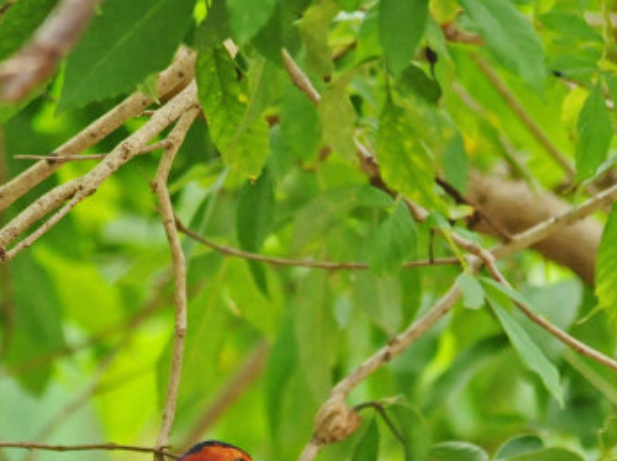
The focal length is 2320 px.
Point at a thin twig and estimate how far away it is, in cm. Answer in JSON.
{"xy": [177, 274], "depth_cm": 110.9}
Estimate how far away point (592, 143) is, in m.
1.151
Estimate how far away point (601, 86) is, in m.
1.162
